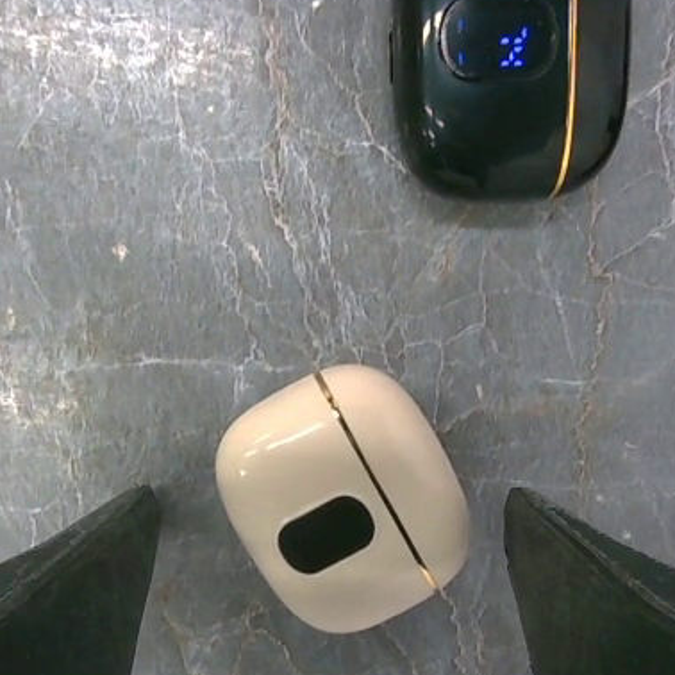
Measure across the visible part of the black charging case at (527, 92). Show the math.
Actual span: about 4.3 cm
Opposite edges: (393, 92), (625, 92)
Span in the image = 625 - 393 = 232 px
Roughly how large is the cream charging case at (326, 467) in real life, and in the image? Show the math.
Actual span: about 5.1 cm
Opposite edges: (282, 389), (407, 608)
Span in the image = sqrt((407 - 282)^2 + (608 - 389)^2) = 252 px
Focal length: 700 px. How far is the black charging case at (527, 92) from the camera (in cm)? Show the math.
Distance from the camera = focal length * actual span / span in the image = 700 * 4.3 / 232 = 13.0 cm
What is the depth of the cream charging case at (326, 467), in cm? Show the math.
Distance from the camera = focal length * actual span / span in the image = 700 * 5.1 / 252 = 14.2 cm
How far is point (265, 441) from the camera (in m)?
0.131
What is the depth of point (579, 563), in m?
0.111
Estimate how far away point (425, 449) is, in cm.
13.6
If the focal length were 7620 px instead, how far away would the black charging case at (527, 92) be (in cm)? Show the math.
Distance from the camera = focal length * actual span / span in the image = 7620 * 4.3 / 232 = 141.2 cm
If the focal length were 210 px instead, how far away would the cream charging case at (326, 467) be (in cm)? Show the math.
Distance from the camera = focal length * actual span / span in the image = 210 * 5.1 / 252 = 4.2 cm
